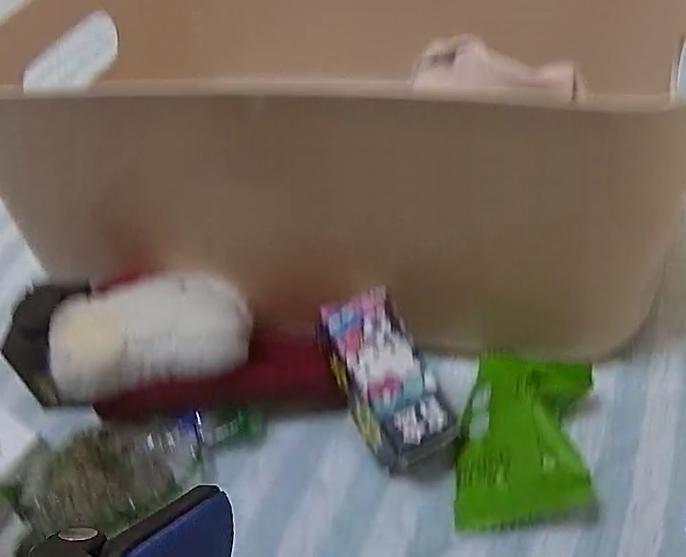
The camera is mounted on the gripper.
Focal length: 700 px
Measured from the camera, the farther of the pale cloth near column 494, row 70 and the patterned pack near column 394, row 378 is the pale cloth.
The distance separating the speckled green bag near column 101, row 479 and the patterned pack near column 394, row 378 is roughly 10 cm.
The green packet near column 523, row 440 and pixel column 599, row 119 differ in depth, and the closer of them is pixel column 599, row 119.
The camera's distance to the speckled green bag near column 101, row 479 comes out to 21 cm.
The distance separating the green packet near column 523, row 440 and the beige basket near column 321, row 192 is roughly 9 cm.
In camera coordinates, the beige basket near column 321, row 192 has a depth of 21 cm.
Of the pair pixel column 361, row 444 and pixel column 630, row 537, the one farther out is pixel column 361, row 444.
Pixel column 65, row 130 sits 22 cm from the camera.
